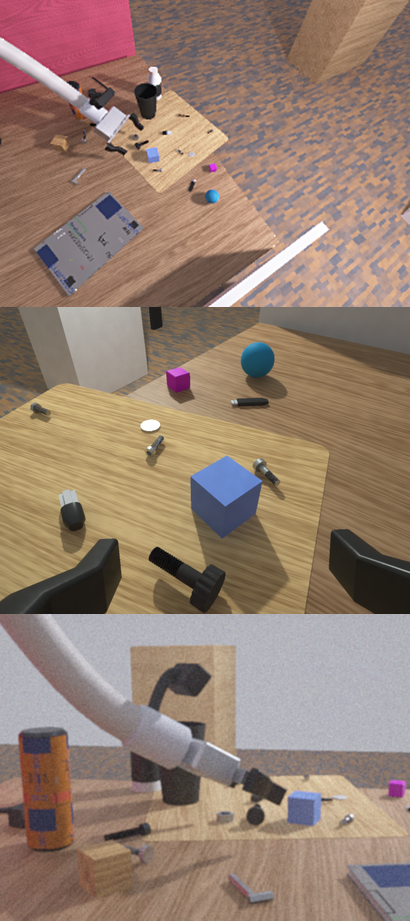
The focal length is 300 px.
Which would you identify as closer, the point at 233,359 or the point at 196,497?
the point at 196,497

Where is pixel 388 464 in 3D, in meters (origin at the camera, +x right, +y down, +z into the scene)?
(0.164, 0.003, 0.266)

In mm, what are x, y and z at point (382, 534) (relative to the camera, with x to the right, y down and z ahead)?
(125, 52, 209)

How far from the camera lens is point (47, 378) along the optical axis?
1.767 m

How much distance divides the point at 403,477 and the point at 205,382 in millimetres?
240

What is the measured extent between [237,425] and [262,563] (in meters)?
0.154

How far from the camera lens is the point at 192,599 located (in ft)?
0.514

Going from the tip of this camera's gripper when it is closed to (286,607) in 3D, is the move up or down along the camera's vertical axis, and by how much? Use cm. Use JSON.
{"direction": "down", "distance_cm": 4.0}

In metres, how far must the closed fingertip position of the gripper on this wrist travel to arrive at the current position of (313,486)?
0.132

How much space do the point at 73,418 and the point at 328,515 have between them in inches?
10.28

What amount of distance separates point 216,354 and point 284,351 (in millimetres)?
107

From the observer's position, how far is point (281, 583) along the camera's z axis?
0.592ft

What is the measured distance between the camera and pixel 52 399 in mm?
339

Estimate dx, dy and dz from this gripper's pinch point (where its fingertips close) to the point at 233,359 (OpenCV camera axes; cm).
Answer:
(3.2, -19.2, 29.4)

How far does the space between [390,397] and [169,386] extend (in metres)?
0.266

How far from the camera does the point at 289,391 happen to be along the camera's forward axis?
1.191 feet

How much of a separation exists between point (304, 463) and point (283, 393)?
128 mm

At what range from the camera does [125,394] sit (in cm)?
180.0

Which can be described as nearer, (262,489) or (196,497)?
(196,497)

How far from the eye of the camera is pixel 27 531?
0.674ft

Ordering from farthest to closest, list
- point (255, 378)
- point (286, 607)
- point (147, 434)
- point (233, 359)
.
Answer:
1. point (233, 359)
2. point (255, 378)
3. point (147, 434)
4. point (286, 607)

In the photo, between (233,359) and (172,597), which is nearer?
(172,597)

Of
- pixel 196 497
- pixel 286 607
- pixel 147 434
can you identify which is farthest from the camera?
pixel 147 434

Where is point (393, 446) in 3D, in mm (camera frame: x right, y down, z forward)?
(181, -13, 285)

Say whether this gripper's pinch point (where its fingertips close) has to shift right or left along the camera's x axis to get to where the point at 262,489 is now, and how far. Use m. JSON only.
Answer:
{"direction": "right", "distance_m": 0.036}

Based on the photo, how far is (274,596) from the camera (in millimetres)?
175

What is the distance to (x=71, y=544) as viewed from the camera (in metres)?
0.198
